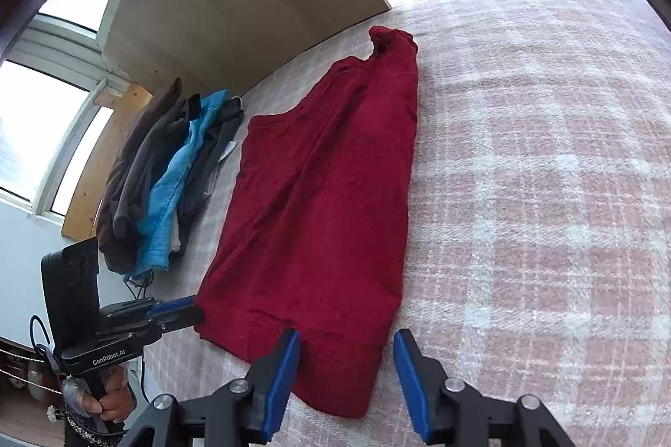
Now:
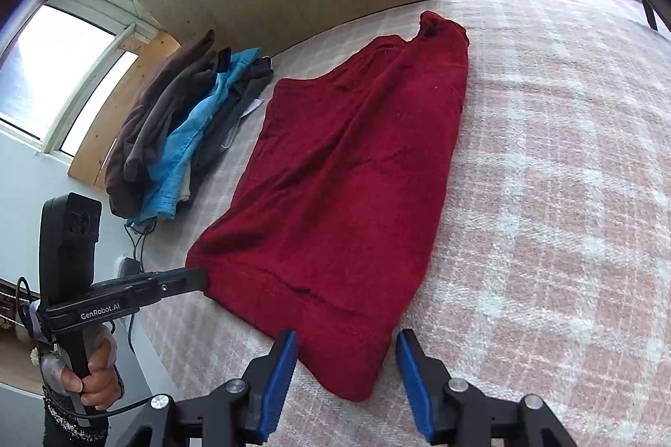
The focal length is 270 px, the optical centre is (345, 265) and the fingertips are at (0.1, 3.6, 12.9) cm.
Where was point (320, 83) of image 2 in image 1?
[287, 116]
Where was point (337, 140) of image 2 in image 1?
[299, 172]
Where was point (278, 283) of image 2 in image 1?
[267, 318]
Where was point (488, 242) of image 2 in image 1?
[467, 253]
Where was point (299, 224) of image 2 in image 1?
[275, 259]
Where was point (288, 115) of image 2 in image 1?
[259, 153]
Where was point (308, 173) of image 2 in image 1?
[279, 209]
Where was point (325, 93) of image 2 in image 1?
[291, 126]
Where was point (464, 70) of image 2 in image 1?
[412, 80]
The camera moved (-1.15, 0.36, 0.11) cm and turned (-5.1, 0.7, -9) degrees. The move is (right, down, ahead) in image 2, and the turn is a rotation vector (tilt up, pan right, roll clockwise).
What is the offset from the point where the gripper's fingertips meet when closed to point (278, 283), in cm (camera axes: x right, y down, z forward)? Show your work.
In image 1: (267, 318)
Lens distortion: too large to triangulate
Depth by eye ~ 16.2 cm
Right of the camera = (x - centre x) * depth / focal length = (278 - 345) * 16.2 / 270 = -4.0 cm
Down from the camera = (y - centre y) * depth / focal length = (283 - 265) * 16.2 / 270 = 1.1 cm
Offset = (right, down, depth) - fingertips = (-4.0, 1.1, 16.2) - (0.1, 3.6, 12.9) = (-4.1, -2.5, 3.3) cm
Is that point where the fingertips would close? no
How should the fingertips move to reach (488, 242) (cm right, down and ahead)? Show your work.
In image 1: (467, 253)
Lens distortion: too large to triangulate
Depth by eye ~ 11.0 cm
Right of the camera ~ 6.5 cm
Down from the camera ~ -1.0 cm
Offset = (right, down, depth) - fingertips = (6.5, -1.0, 11.0) - (0.1, 3.6, 12.9) = (6.4, -4.6, -1.9) cm
Is that point where the fingertips would close? no
